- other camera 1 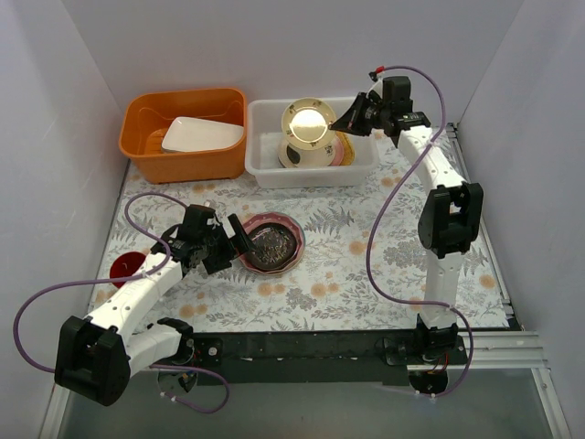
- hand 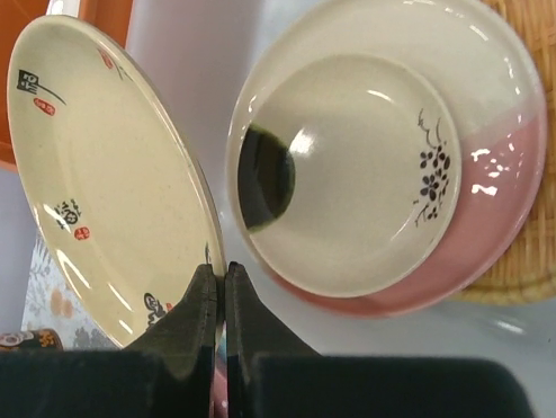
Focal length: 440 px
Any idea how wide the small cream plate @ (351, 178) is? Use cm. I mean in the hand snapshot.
16.0 centimeters
